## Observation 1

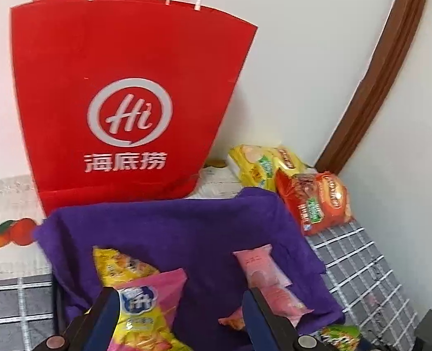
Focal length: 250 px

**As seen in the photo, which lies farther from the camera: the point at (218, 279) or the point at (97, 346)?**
point at (218, 279)

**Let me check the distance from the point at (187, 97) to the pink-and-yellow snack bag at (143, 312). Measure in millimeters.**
210

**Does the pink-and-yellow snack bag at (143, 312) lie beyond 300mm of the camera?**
No.

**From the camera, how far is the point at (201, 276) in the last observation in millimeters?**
287

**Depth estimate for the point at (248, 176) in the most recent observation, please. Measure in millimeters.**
446

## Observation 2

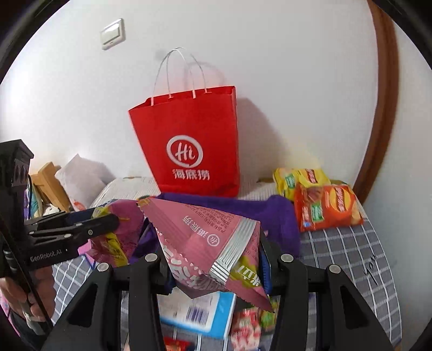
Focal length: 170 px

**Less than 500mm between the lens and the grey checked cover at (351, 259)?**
Yes.

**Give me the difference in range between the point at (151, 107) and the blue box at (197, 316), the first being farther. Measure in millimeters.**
116

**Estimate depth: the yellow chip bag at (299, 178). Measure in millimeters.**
401

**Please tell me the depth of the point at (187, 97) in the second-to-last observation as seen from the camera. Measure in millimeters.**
257

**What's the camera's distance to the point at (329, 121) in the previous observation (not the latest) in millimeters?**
616

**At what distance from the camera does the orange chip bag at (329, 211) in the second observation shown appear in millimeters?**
315

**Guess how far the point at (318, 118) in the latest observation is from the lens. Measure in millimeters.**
378

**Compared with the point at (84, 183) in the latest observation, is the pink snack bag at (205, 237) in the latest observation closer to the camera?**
Yes.

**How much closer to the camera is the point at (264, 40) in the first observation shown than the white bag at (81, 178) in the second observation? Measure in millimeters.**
89

